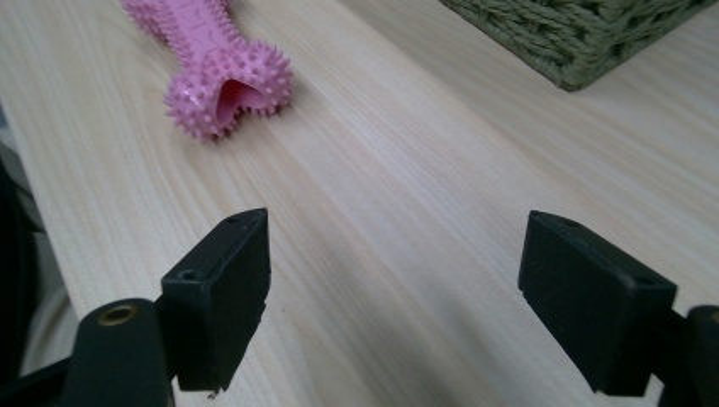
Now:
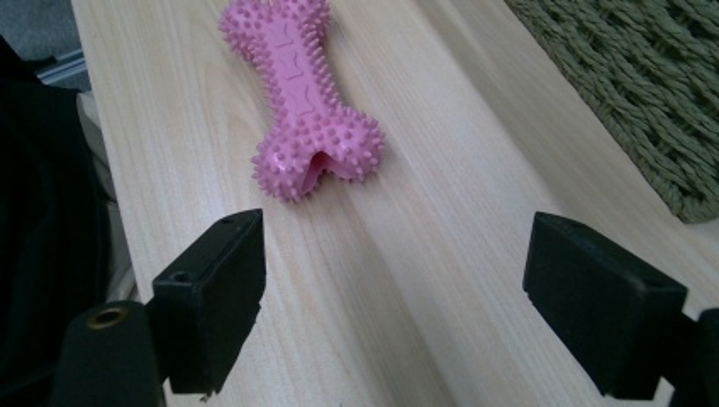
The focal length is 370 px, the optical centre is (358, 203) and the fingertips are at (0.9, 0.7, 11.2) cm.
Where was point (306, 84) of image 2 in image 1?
[209, 29]
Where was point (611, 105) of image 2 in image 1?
[485, 11]
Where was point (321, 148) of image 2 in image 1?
[229, 75]
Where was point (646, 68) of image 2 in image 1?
out of view
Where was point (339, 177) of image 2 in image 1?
[255, 110]
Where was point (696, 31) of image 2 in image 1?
out of view
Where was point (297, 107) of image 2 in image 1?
[202, 47]
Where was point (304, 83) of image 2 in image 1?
[207, 28]
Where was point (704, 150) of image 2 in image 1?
[559, 13]
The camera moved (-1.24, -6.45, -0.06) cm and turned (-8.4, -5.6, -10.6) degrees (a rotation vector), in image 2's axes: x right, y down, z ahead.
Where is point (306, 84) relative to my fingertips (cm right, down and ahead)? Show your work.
Same point in image 1: (209, 29)
Lens distortion: small
Corrected for the turn = (209, 29) rotated by (8.4, 5.6, 10.6) degrees = (279, -59)
Parallax in y = -59 - 84 = -143 px
Pixels from centre = -59 - 203 = -262 px
Depth = (focal length × move down - pixels from centre × move ahead) / parallax = (370 × (-6.45) - (-262) × (-0.06)) / (-143) = (-2386.5 - 15.72) / (-143) = -2402.22 / (-143) = 16.8 cm
Right of the camera = (x - centre x) × depth / focal length = (306 - 358) × 16.8 / 370 = -2.4 cm
Down from the camera = (y - centre y) × depth / focal length = (84 - 203) × 16.8 / 370 = -5.4 cm
From the fingertips = (right, down, depth) - fingertips = (-2.4, -5.4, 16.8) - (0.9, 0.7, 11.2) = (-3.3, -6.1, 5.6) cm
Is that point where the fingertips would close? no
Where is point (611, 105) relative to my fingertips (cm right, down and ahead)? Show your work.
Same point in image 1: (485, 11)
Lens distortion: small
Corrected for the turn = (485, 11) rotated by (8.4, 5.6, 10.6) degrees = (585, -40)
Parallax in y = -40 - 105 = -145 px
Pixels from centre = -40 - 203 = -243 px
Depth = (focal length × move down - pixels from centre × move ahead) / parallax = (370 × (-6.45) - (-243) × (-0.06)) / (-145) = (-2386.5 - 14.58) / (-145) = -2401.08 / (-145) = 16.6 cm
Right of the camera = (x - centre x) × depth / focal length = (611 - 358) × 16.6 / 370 = 11.4 cm
Down from the camera = (y - centre y) × depth / focal length = (105 - 203) × 16.6 / 370 = -4.4 cm
From the fingertips = (right, down, depth) - fingertips = (11.4, -4.4, 16.6) - (0.9, 0.7, 11.2) = (10.5, -5.1, 5.4) cm
Is that point where the fingertips would close? no
